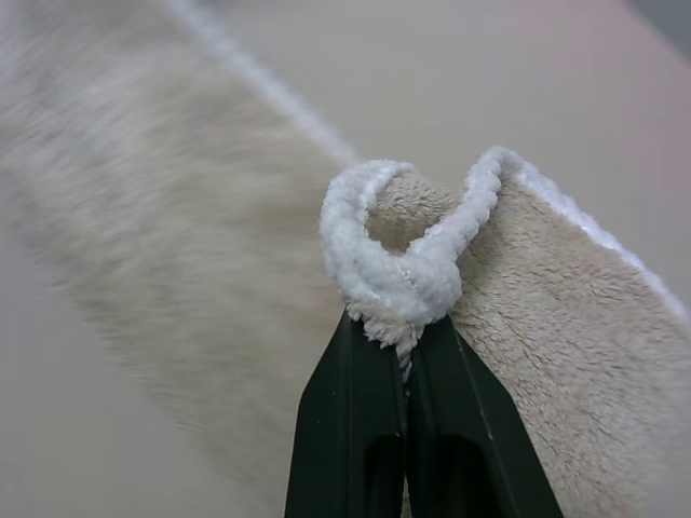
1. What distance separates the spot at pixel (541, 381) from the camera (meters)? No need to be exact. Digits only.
0.09
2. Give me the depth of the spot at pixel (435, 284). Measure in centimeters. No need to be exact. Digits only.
7
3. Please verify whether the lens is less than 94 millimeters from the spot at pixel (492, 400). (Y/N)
Y.
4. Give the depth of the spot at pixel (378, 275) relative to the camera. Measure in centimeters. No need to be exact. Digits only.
7
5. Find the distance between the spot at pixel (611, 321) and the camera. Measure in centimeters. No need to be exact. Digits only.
9
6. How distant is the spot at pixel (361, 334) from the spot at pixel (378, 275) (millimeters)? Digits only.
10
